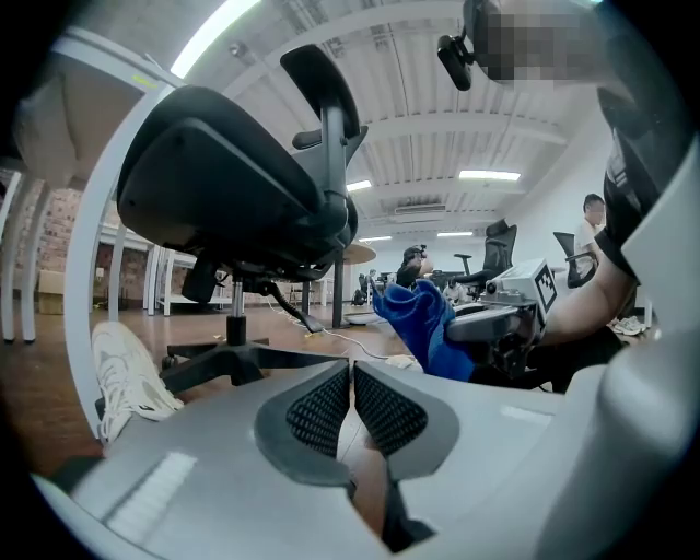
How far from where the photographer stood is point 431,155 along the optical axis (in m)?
2.66

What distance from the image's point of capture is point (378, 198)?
3975 mm

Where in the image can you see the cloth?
(421,322)

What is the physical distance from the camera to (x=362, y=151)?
2.70 m

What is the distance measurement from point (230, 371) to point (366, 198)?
4478 millimetres

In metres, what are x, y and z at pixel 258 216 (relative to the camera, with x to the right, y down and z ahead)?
(-0.139, -0.096, 0.228)

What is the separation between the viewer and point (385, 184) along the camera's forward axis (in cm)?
371.4

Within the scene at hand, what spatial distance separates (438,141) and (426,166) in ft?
2.29

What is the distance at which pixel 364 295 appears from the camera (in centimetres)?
553.8

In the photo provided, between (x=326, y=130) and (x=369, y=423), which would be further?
(x=326, y=130)

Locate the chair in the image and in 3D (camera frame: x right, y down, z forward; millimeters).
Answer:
(235, 193), at (-152, -115, 183)

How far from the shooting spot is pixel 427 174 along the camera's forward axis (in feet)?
10.56

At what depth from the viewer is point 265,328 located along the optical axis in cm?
123.2

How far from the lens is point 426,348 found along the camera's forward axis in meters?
0.17

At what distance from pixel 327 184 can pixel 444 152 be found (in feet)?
12.36

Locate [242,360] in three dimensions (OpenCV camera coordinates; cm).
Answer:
(-24.5, 19.0, 31.8)

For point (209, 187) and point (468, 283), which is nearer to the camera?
point (209, 187)

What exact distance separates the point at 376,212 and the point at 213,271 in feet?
16.70

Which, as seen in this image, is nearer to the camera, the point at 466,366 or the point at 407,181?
the point at 466,366
